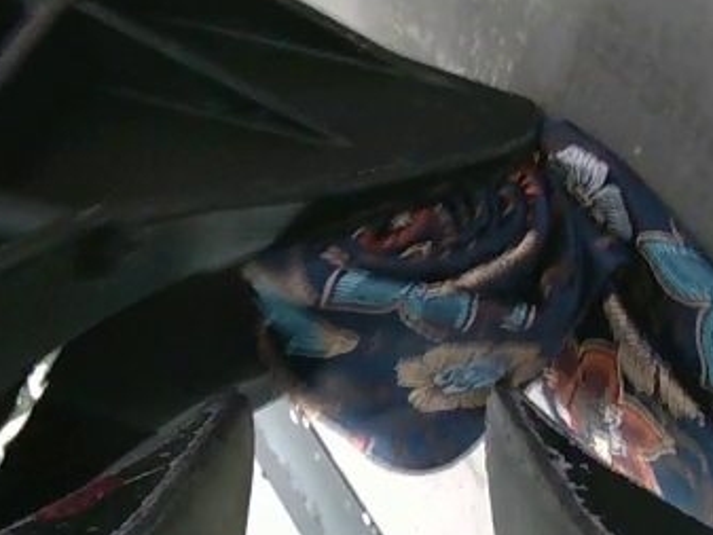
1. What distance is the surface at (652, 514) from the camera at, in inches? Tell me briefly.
The camera is separated from the surface at (652, 514) by 3.5 in.
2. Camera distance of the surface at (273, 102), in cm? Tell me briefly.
The surface at (273, 102) has a depth from the camera of 13.6 cm.
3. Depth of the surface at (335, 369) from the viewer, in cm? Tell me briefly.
The z-distance from the camera to the surface at (335, 369) is 14.2 cm.
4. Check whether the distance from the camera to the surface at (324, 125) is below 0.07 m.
nope
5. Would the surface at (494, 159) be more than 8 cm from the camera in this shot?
yep
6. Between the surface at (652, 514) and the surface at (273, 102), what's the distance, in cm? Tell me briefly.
As the crow flies, the surface at (652, 514) to the surface at (273, 102) is 8.5 cm.
